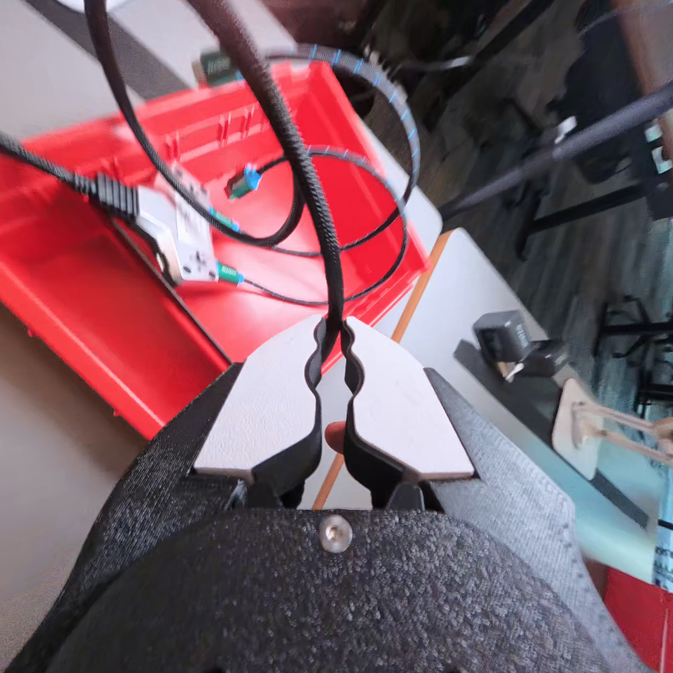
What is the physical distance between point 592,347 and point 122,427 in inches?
123.34

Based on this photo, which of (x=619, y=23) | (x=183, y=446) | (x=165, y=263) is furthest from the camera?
(x=619, y=23)

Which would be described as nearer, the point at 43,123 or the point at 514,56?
the point at 43,123

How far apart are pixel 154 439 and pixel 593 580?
1.041m

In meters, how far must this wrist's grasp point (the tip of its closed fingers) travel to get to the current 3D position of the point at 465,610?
0.115

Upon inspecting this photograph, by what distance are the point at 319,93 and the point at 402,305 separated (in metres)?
0.263

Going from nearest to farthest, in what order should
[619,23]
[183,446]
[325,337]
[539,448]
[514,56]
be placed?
[183,446], [325,337], [539,448], [619,23], [514,56]

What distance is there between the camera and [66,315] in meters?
0.230

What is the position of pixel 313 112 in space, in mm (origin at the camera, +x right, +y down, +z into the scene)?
(-22, -215, 271)

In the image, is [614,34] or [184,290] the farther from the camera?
[614,34]

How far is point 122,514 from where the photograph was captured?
0.180 ft

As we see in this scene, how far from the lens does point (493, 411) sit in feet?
1.630

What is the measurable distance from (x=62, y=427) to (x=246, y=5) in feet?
1.536

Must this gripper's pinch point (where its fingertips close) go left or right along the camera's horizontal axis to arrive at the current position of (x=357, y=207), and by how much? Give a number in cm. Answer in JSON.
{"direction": "right", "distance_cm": 2.4}

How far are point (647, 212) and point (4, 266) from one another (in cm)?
489.5

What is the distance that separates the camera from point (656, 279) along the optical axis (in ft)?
10.576

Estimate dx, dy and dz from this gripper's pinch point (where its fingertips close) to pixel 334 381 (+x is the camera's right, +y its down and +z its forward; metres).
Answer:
(-0.001, 0.065, 0.211)

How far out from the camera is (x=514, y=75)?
74.69 inches

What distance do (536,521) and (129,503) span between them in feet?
0.266

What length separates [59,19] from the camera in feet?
0.781

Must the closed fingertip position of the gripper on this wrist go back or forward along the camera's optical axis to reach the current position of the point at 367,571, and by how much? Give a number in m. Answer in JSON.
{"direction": "back", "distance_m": 0.099}

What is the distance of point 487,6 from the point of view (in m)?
1.308

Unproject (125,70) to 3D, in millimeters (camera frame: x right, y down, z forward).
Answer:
(-194, -244, 259)

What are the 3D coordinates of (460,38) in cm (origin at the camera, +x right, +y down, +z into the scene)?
(63.0, -152.1, 144.1)

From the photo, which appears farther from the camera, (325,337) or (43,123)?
(43,123)

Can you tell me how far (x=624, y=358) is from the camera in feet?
8.719

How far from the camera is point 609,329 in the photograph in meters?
2.352
